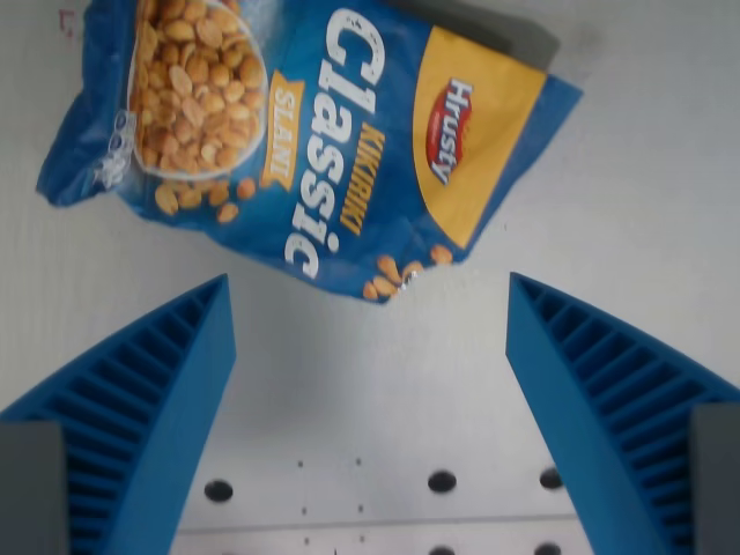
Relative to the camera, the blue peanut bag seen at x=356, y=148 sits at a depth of 34 centimeters.
